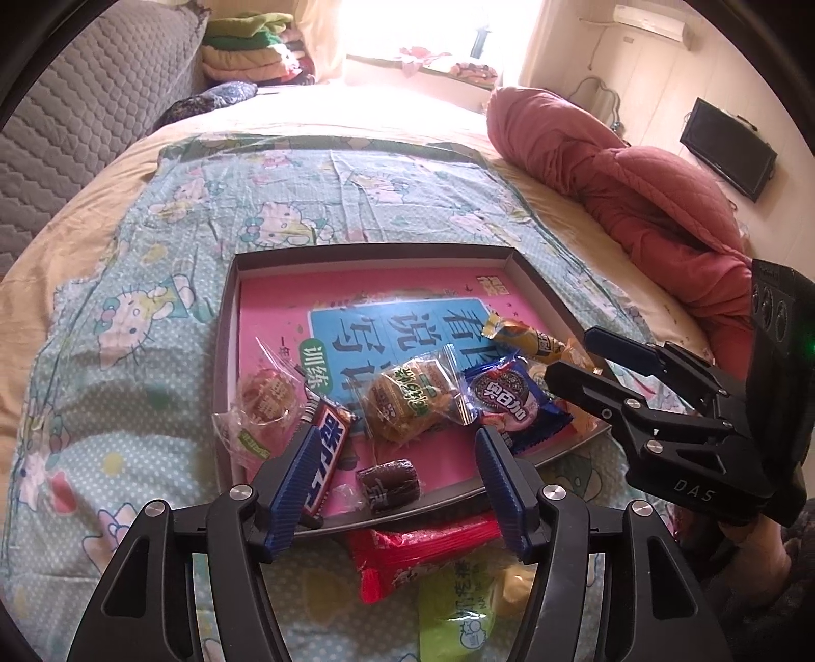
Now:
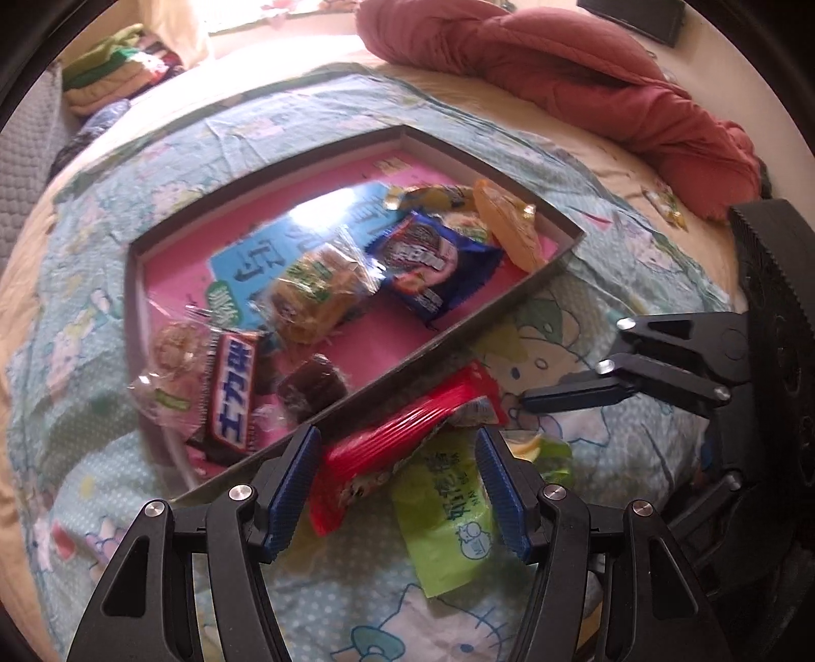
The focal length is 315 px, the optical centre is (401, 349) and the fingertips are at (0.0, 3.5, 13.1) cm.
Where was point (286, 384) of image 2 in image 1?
[373, 476]
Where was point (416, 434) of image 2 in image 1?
[468, 546]
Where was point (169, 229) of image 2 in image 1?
[279, 261]
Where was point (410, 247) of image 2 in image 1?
[501, 390]
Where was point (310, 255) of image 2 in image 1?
[419, 365]
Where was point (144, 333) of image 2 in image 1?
[231, 356]
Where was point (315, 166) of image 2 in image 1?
[427, 260]
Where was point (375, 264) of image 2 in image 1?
[469, 394]
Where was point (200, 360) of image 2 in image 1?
[293, 420]
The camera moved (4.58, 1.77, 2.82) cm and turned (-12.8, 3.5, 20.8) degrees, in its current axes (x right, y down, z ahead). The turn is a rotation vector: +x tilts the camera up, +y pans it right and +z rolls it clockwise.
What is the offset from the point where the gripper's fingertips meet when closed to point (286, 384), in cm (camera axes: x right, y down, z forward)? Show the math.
Same point in image 1: (373, 476)
Lens distortion: small
Without the rotation = (373, 476) rotated by (12.8, -3.5, -20.8) degrees = (388, 406)
Shift in x = 388 - 286 = 102 px
Pixels from centre = 388 - 401 = -13 px
Depth = (focal length * move right - pixels from centre * move ahead) / shift = (315 * 4.58 - (-13) * 2.82) / 102 = (1442.7 - (-36.66)) / 102 = 1479.36 / 102 = 14.5 cm
Right of the camera ~ -5.6 cm
Down from the camera ~ 1.7 cm
From the fingertips = (right, down, depth) - fingertips = (-5.6, 1.7, 14.5) - (0.0, 3.5, 13.1) = (-5.6, -1.8, 1.4) cm
Between the fingers? no
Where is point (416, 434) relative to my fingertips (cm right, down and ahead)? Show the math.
Same point in image 1: (468, 546)
Lens distortion: too large to triangulate
Depth by eye ~ 12.5 cm
Right of the camera = (x - centre x) * depth / focal length = (416 - 401) * 12.5 / 315 = 0.6 cm
Down from the camera = (y - centre y) * depth / focal length = (434 - 349) * 12.5 / 315 = 3.4 cm
From the fingertips = (right, down, depth) - fingertips = (0.6, 3.4, 12.5) - (0.0, 3.5, 13.1) = (0.6, -0.1, -0.6) cm
Between the fingers? yes
